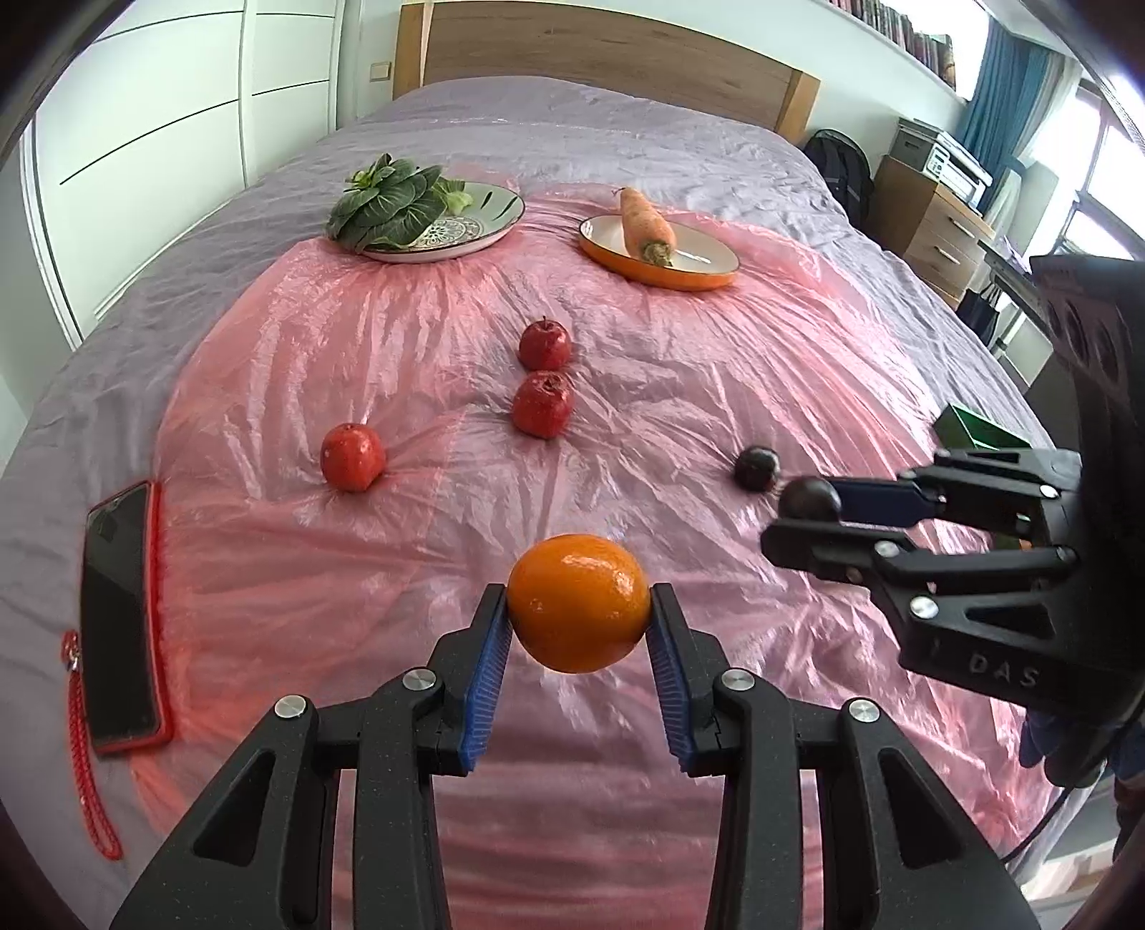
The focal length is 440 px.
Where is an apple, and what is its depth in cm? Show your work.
Position in the image: (542, 401)
Opposite edges: (532, 435), (553, 371)
Size in pixels = √((553 − 532)² + (435 − 371)²) = 67 px
Actual size ≈ 3.7 cm
Distance from the camera = focal length × actual size / size in pixels = 440 × 3.7 / 67 = 24.3 cm
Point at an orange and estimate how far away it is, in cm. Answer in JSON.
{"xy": [578, 592], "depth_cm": 10.1}
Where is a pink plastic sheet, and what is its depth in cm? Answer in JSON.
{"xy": [292, 586], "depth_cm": 16.0}
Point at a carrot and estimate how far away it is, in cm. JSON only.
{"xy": [650, 240], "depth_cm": 35.8}
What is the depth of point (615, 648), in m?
0.104
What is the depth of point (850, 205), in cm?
120.8
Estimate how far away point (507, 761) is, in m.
0.138
